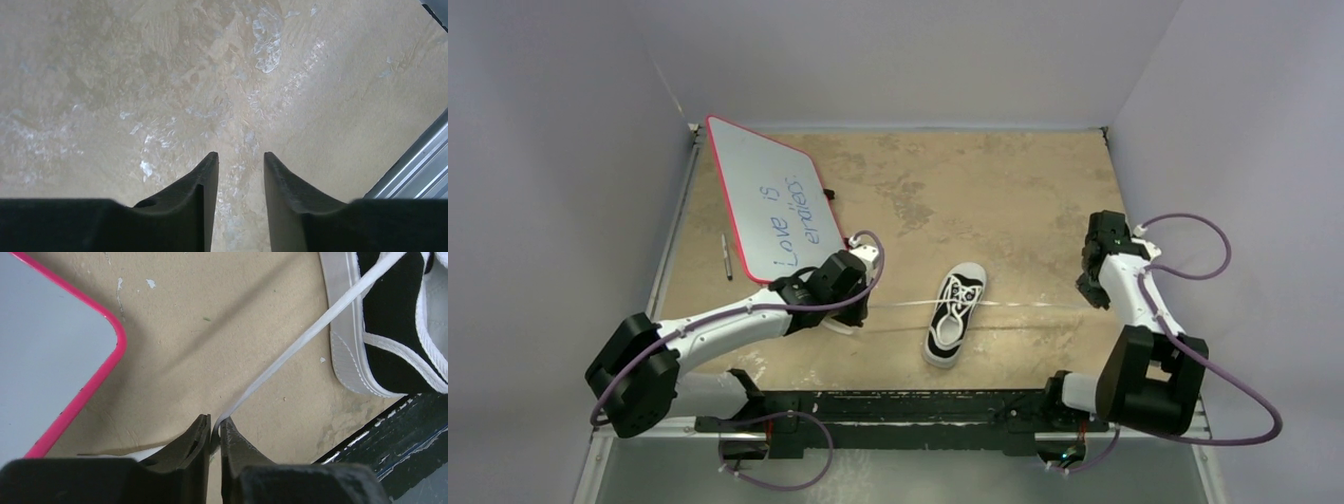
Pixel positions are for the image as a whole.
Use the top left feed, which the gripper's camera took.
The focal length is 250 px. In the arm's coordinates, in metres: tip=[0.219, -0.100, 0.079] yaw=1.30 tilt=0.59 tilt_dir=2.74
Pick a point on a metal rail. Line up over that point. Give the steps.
Metal rail: pixel (429, 162)
Where the gripper would land: (234, 124)
Offset right in the picture ≈ 0.202 m
Offset up in the picture ≈ -0.046 m
Picture right, in the arm's axes = (cos(yaw), sin(yaw)) = (cos(1.30), sin(1.30)) = (0.267, 0.964)
Picture up, in the arm's axes = (-sin(yaw), cos(yaw)) = (-0.964, 0.267)
Move = offset right × picture right + offset up × picture up = 0.202 × (0.267, 0.964) + (-0.046) × (-0.964, 0.267) = (0.098, 0.182) m
Goal = tip + move = (0.219, -0.100) + (0.098, 0.182) = (0.317, 0.082) m
Length of the move = √(0.098² + 0.182²) = 0.207 m
Lined up to begin with (within 0.02 m)? 0.207 ≥ 0.02, so no
